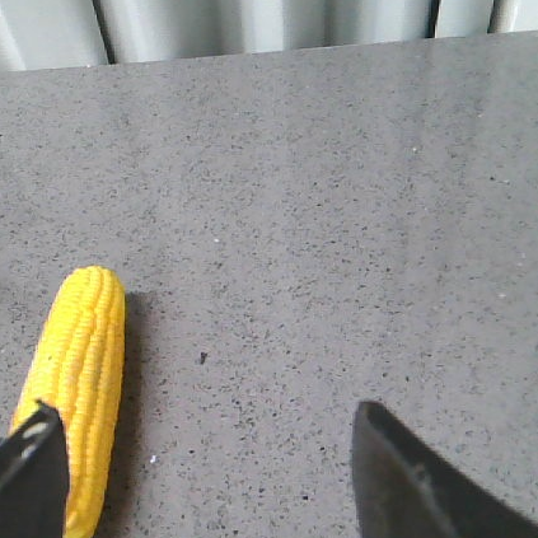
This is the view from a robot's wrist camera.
Sideways move to line up with the corn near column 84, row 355, please. Answer: left by 5.9 cm
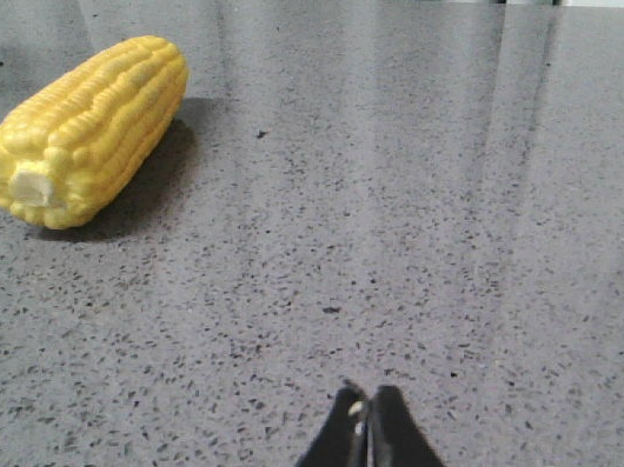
Sideways move to line up with the corn, please. Answer: left by 10.7 cm
